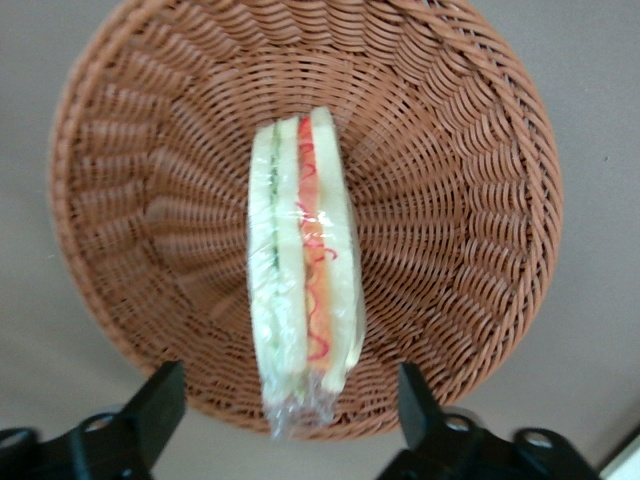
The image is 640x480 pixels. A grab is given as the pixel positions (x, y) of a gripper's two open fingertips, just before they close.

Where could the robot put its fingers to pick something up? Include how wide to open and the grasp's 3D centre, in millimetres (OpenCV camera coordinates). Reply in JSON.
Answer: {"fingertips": [[232, 269], [377, 251]], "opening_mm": 74, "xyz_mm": [-10, 8, 194]}

